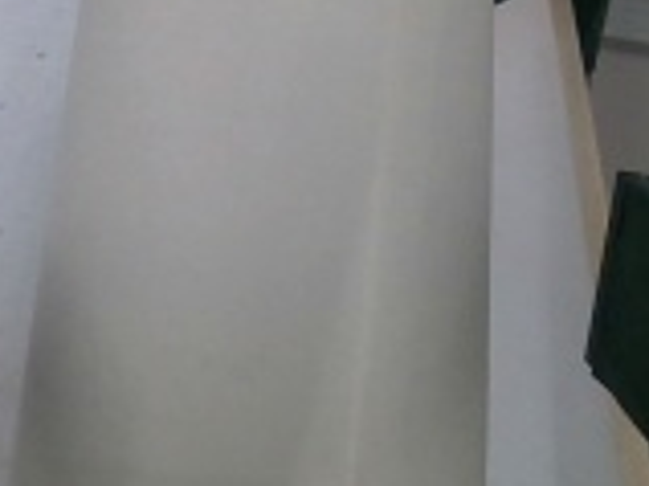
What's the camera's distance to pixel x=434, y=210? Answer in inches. 4 inches
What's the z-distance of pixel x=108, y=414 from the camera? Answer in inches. 4 inches
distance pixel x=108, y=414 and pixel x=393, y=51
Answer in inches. 2 inches
